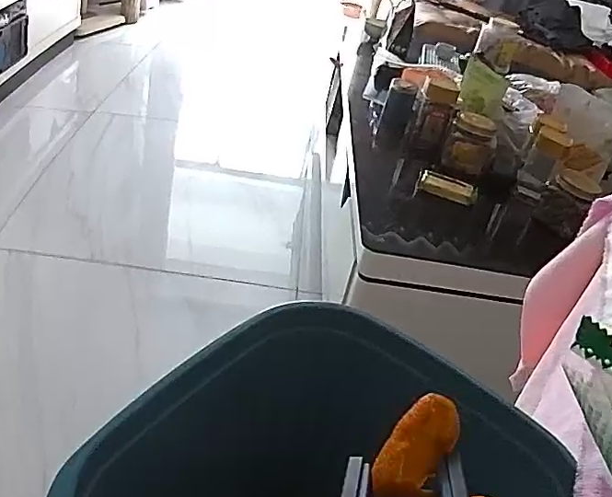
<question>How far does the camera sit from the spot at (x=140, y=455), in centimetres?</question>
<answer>21.7</answer>
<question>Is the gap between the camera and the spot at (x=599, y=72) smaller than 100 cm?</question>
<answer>No.</answer>
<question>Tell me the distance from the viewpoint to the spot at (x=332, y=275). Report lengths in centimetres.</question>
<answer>107.4</answer>
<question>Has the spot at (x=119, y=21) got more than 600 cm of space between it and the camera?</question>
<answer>No.</answer>
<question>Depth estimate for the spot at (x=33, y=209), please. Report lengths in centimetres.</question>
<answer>142.4</answer>
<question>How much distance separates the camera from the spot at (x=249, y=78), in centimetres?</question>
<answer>241.4</answer>
